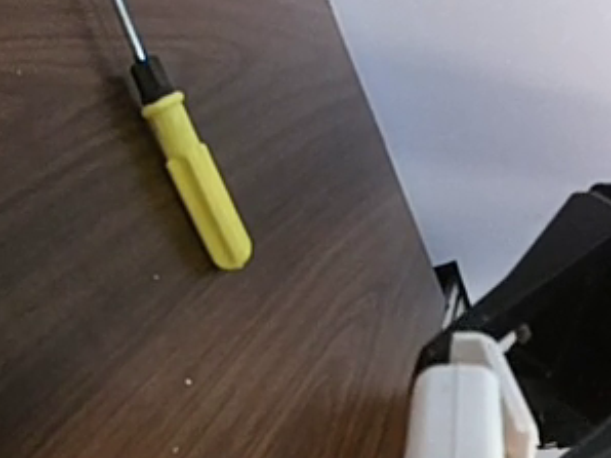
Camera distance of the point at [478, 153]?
Its depth is about 67.5 centimetres.
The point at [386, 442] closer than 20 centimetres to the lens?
No.
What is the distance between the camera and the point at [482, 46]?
It's roughly 64.6 centimetres from the lens.
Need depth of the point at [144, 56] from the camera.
Around 28.6 centimetres.
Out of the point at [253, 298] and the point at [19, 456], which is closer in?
the point at [19, 456]
